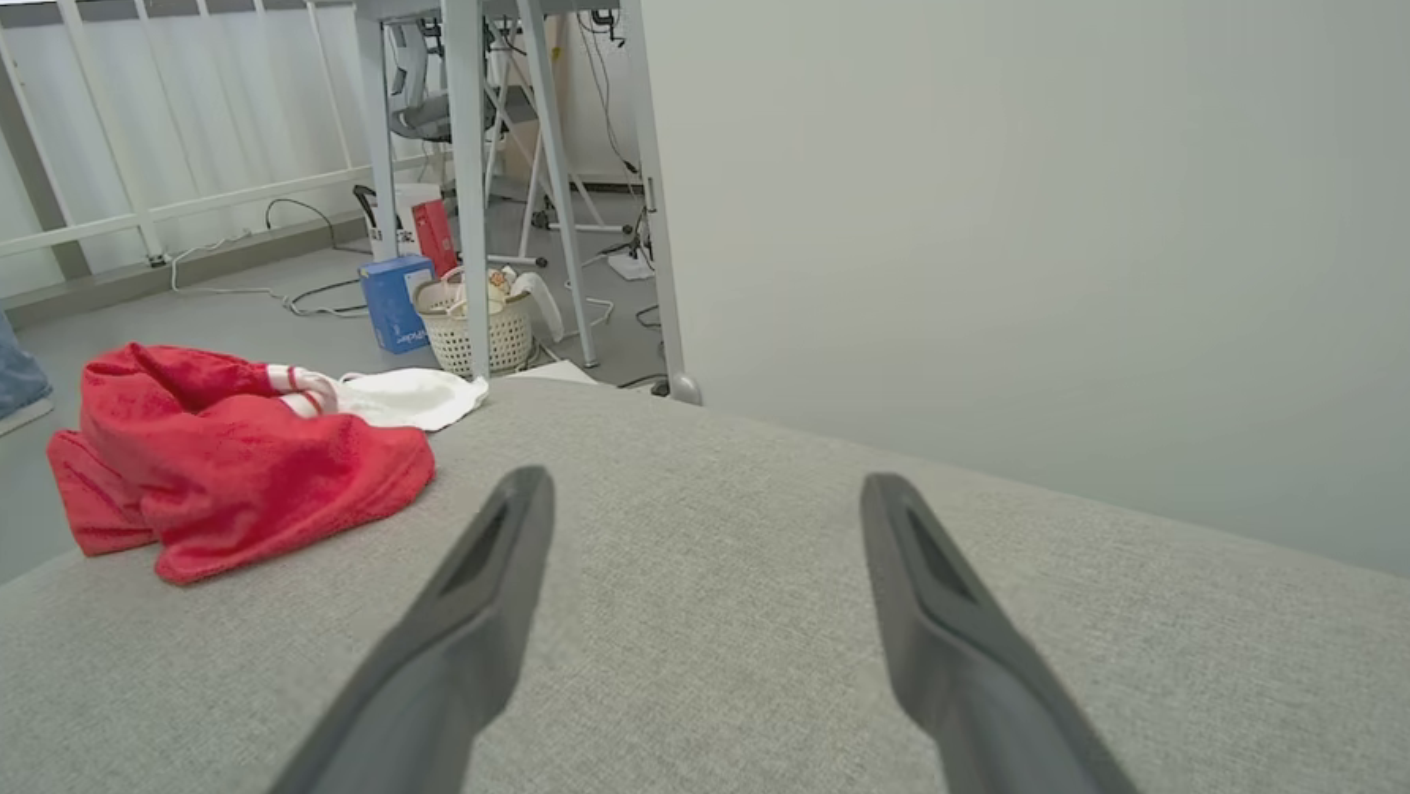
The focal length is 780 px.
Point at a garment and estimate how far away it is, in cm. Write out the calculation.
Position in the image: (223, 462)
Edges: (79, 427), (367, 523)
Apparent size = sqrt((367 - 79)^2 + (523 - 427)^2) = 304 px
Physical size ≈ 13.5 cm
Depth = focal length * physical size / apparent size = 780 * 13.5 / 304 = 34.6 cm
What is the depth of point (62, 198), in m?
2.20
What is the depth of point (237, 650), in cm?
30.8
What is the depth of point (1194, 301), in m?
0.45
